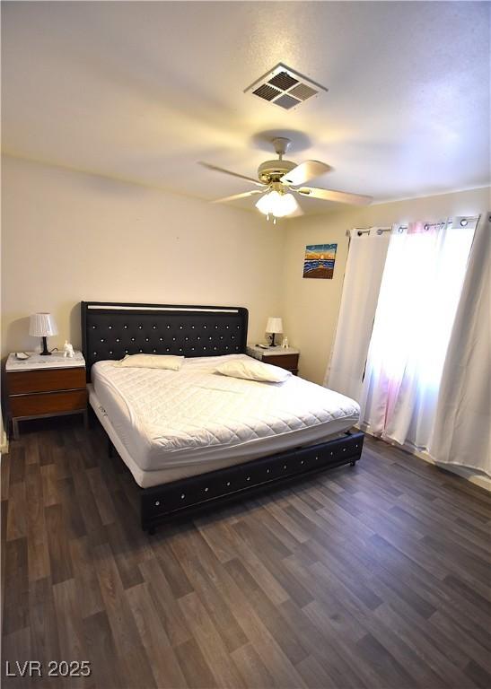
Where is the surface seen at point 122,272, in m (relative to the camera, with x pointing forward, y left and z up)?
(3.50, 1.35, 0.79)

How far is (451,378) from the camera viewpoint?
2.80 m

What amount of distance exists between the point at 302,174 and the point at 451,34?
86cm

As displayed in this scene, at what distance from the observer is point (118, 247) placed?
3.44 m

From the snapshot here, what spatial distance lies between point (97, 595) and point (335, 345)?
3.16 meters

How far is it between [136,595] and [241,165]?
291cm

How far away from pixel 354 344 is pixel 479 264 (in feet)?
4.63

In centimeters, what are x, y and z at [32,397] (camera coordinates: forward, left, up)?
(285, 190, -48)

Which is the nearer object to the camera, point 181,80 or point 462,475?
point 181,80

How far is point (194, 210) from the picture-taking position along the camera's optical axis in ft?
12.4

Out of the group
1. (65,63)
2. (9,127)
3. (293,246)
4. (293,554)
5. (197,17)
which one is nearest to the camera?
(197,17)

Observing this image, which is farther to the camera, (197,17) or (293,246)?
(293,246)

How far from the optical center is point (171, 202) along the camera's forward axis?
3635 millimetres

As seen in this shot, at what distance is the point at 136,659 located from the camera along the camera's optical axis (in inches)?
51.1

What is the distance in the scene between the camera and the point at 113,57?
4.66 feet

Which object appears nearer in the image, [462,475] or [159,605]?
[159,605]

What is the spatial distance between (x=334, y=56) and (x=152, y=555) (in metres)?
2.57

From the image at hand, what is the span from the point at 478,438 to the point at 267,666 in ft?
7.89

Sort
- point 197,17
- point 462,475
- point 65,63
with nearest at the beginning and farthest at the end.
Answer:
point 197,17
point 65,63
point 462,475

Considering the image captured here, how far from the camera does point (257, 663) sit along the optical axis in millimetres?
1323

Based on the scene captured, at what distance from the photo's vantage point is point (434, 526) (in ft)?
7.27

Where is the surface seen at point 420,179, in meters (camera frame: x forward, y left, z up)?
(2.64, -1.45, 1.37)

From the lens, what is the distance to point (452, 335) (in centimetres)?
276
